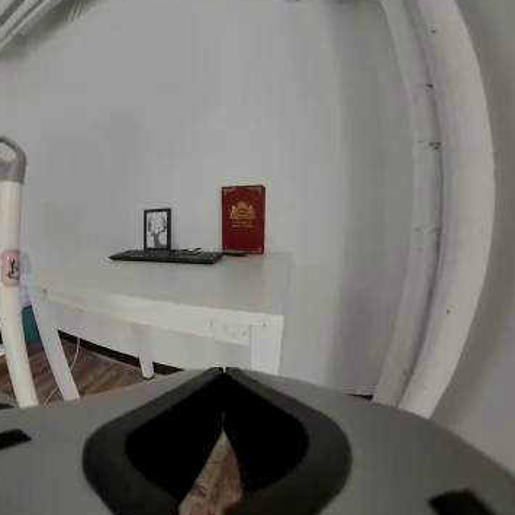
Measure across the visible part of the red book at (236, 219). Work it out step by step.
Real span: about 17.5 cm
Edges: (221, 219), (264, 219)
Span in pixels = 264 - 221 = 43 px
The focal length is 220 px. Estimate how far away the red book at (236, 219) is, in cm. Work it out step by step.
Depth = focal length * real span / span in pixels = 220 * 17.5 / 43 = 89.5 cm
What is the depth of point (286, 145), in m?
0.786
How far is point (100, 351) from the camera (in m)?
1.351
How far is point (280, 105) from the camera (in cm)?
75.5
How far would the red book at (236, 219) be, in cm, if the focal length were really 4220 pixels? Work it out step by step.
Depth = focal length * real span / span in pixels = 4220 * 17.5 / 43 = 1717.4 cm
